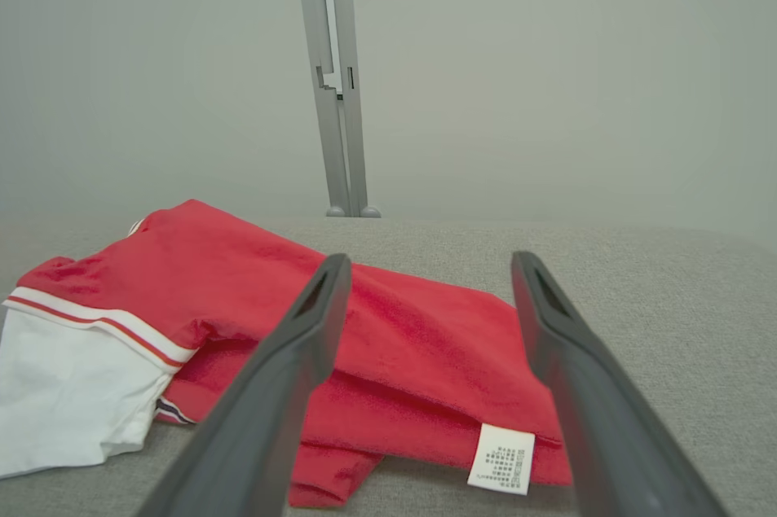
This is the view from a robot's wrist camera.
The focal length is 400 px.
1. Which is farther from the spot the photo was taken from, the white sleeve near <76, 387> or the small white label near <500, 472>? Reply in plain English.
Checking the white sleeve near <76, 387> against the small white label near <500, 472>, the farther from the camera turns out to be the white sleeve.
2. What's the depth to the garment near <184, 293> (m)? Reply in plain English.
Looking through the camera, the garment near <184, 293> is about 0.275 metres away.
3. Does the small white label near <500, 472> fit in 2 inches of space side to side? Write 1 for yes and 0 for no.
1
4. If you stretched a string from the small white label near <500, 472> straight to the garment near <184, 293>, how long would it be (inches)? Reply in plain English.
Between the small white label near <500, 472> and the garment near <184, 293>, the distance is 9.0 inches.
